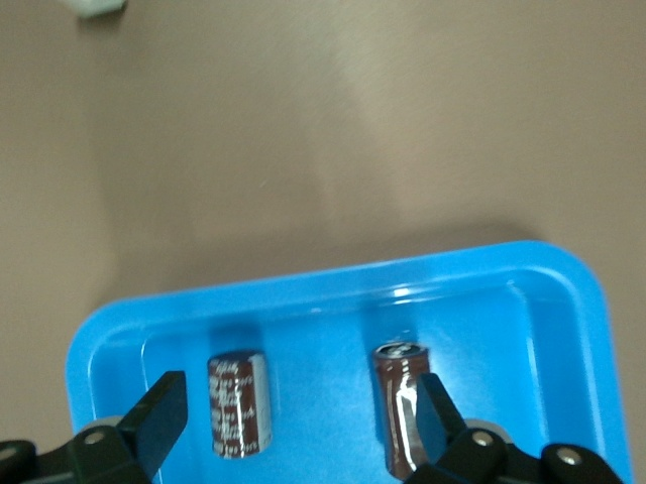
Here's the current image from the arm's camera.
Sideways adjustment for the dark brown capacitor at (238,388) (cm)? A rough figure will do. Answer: Left: 3 centimeters
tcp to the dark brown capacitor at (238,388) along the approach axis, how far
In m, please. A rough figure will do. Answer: Roughly 0.02 meters
